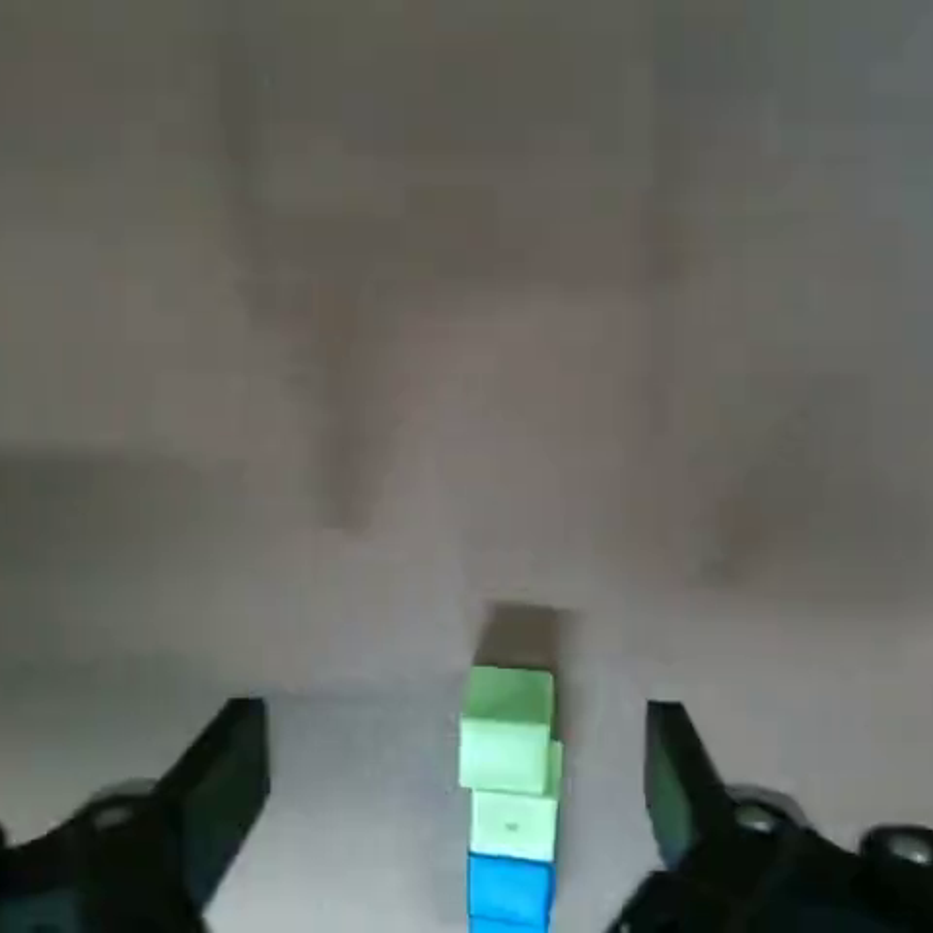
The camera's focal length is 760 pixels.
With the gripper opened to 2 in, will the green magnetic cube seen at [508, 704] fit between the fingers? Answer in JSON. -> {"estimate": true}
